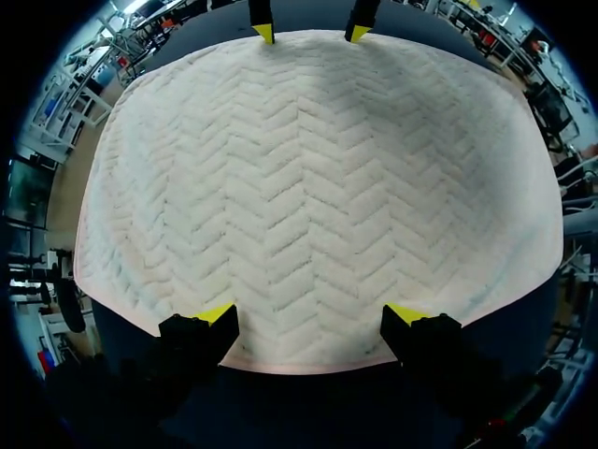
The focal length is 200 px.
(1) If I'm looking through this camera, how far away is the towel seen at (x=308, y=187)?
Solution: about 119mm
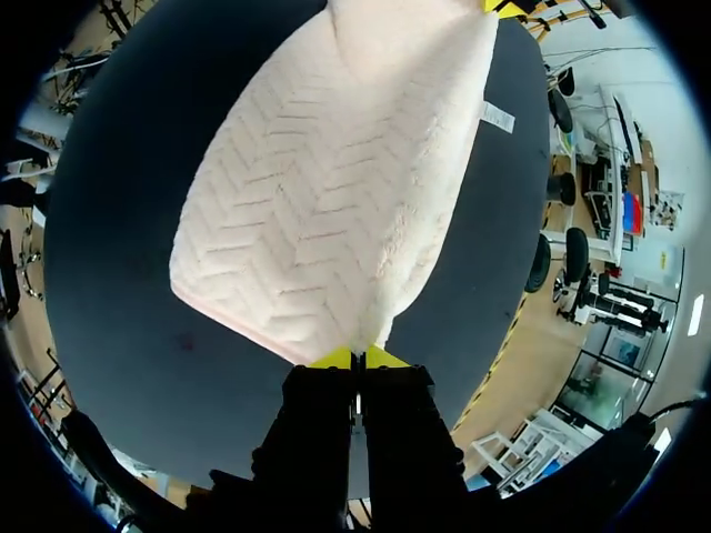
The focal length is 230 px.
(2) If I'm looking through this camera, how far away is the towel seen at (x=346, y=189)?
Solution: about 146mm
